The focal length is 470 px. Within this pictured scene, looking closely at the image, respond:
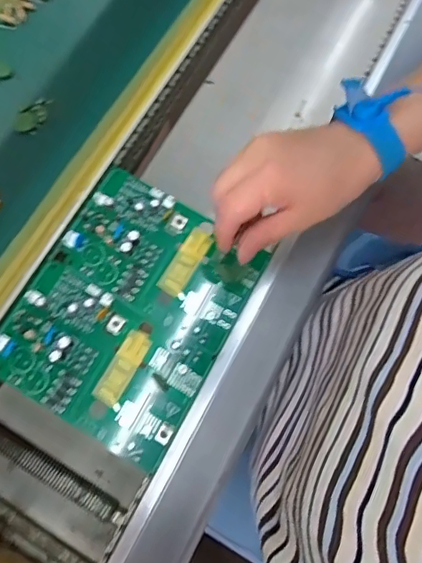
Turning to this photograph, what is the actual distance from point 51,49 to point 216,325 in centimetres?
29.9

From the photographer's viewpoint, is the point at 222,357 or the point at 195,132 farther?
the point at 222,357

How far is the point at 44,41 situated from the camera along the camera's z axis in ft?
1.36

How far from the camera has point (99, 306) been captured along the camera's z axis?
382mm

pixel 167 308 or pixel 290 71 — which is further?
pixel 290 71

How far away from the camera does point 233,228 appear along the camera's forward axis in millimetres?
310

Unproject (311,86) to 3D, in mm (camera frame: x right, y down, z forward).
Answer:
(119, -234, 531)

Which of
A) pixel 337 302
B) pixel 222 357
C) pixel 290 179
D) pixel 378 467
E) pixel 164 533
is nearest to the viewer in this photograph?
pixel 378 467

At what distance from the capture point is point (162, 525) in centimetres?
49.1

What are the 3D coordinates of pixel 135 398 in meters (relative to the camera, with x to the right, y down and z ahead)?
(-0.059, 0.087, 0.376)

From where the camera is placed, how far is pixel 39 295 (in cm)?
38.1

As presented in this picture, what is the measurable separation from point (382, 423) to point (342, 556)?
6.4 centimetres

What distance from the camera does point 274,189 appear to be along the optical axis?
0.943ft

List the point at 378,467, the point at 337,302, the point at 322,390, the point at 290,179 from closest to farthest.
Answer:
the point at 378,467, the point at 290,179, the point at 322,390, the point at 337,302

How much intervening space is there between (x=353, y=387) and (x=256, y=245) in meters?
0.11

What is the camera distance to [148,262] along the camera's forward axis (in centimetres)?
39.4

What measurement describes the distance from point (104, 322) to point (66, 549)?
0.19m

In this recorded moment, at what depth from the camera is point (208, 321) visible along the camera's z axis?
0.39m

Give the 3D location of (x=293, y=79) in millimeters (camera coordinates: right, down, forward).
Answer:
(98, -242, 531)

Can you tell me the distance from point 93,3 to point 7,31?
0.09 meters

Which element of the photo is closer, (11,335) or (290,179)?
(290,179)

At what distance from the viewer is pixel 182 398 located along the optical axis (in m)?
0.38
